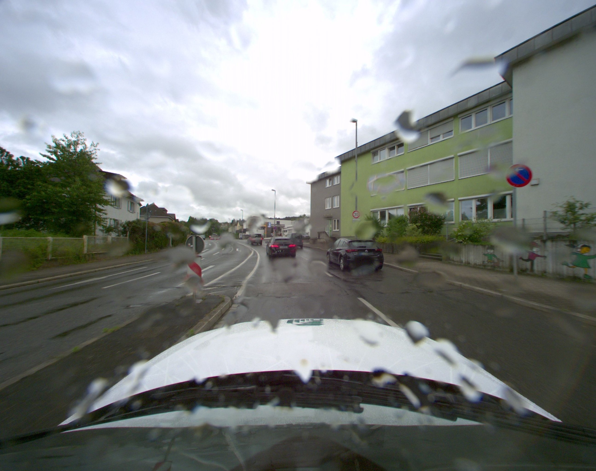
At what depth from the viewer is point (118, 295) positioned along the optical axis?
6.16 m

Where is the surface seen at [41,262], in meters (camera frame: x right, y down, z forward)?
(-12.29, 1.34, 10.49)

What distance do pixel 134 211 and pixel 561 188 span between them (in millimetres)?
40773

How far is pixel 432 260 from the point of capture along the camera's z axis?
460 inches

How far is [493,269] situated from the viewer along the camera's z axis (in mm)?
8412

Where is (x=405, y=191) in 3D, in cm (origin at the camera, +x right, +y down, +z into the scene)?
(911, -368, 1971)

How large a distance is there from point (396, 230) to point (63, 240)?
66.6ft

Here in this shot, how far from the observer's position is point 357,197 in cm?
2431

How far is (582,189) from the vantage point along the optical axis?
387 inches

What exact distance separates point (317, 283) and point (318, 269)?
9.41ft

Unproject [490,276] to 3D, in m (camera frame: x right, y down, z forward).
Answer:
(6.07, 1.34, 7.19)

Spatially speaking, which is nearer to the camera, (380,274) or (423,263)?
(380,274)

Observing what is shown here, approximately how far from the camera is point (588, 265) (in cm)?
610

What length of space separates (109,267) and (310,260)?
1089 centimetres

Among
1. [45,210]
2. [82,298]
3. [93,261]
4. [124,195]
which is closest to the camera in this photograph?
[82,298]

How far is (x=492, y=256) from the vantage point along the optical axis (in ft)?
28.4

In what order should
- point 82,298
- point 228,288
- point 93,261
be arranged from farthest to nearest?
point 93,261, point 82,298, point 228,288

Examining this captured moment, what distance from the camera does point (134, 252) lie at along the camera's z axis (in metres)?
17.2

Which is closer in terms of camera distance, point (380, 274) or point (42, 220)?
point (380, 274)

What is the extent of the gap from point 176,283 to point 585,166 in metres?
16.4

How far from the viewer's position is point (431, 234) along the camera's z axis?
1636cm

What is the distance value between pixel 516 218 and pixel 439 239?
3.71 meters

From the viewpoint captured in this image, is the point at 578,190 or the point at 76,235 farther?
the point at 76,235
